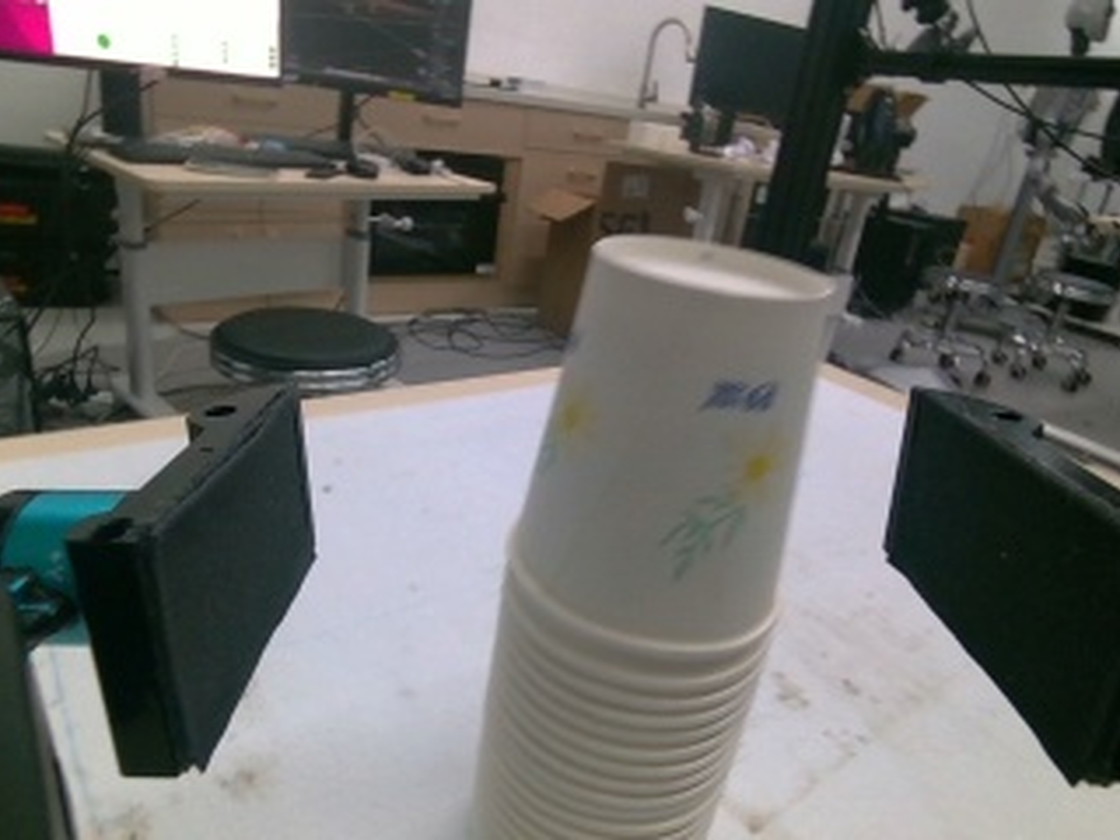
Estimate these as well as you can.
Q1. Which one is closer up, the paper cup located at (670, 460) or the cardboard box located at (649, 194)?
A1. paper cup

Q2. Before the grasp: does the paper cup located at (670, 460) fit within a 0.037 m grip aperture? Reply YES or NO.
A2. NO

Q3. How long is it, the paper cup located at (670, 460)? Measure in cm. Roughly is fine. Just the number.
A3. 9

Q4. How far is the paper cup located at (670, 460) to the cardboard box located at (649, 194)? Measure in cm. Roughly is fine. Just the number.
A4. 260

